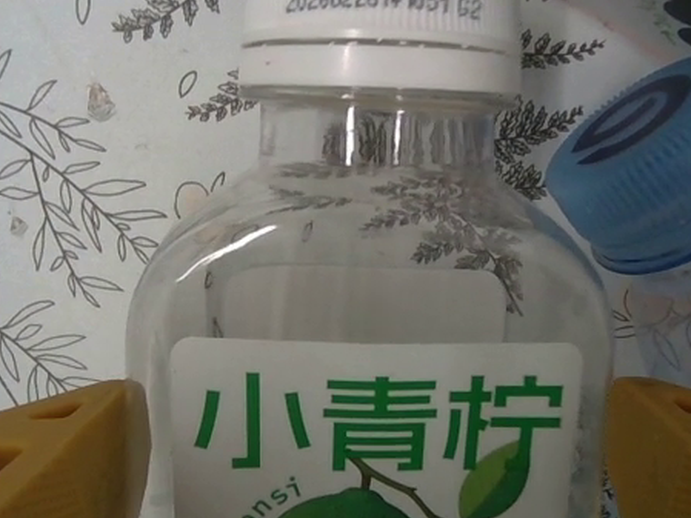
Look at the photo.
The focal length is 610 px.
Operator: Which way, leftward or rightward in the camera's view, must the blue-capped bottle @ (679, 175) be slid to knock into the lime bottle @ (371, 283)?
Robot: Leftward.
Operator: With scissors working down from the picture's top, which of the blue-capped bottle @ (679, 175) or the lime bottle @ (371, 283) do they reach first?
Robot: The blue-capped bottle.
Operator: If we keep only the pixel columns to the left of the lime bottle @ (371, 283)'s center, is the blue-capped bottle @ (679, 175)'s center kept?
Robot: No.
